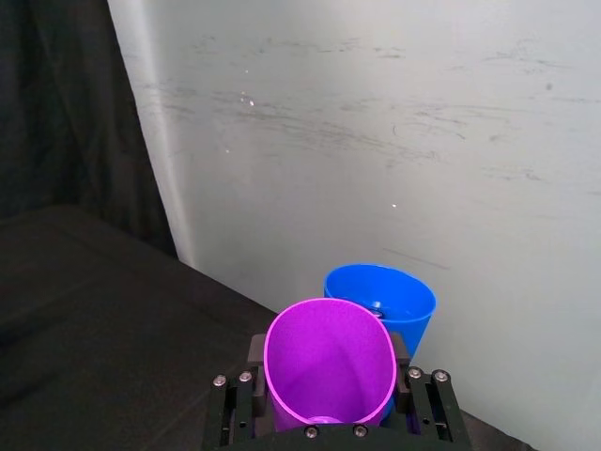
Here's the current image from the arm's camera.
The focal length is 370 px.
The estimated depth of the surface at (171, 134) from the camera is 0.94 m.
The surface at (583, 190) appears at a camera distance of 0.46 m.
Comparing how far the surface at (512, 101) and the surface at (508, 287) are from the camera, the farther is the surface at (508, 287).
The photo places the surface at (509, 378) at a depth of 0.63 m.
